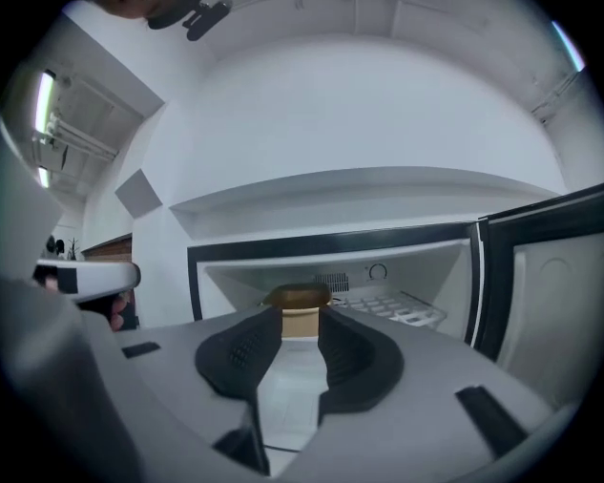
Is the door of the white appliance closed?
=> No, the door is open.
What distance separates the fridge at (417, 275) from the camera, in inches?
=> 9.8 in
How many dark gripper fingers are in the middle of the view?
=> Two fingers.
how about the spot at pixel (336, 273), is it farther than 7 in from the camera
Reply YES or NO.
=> YES
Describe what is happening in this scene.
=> A gripper with dark, textured fingers is reaching toward the open compartment of a white fridge or freezer. A brown object is in front of the fingers, and a white rack is inside to the right. Plain white walls and ceiling lights are visible around it.
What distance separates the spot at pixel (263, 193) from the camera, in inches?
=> 22.8 in
